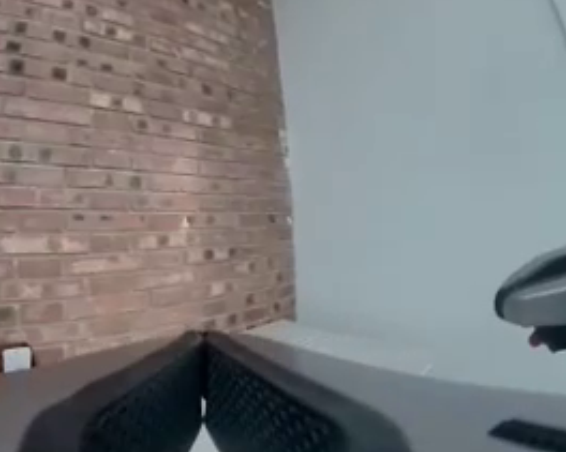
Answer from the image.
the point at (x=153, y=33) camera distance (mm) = 891
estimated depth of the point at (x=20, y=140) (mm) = 606
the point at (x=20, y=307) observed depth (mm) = 621
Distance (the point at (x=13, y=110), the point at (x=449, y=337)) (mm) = 1422
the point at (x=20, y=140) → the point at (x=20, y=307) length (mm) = 425
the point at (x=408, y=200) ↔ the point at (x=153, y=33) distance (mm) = 1023
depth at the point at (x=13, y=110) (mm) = 587
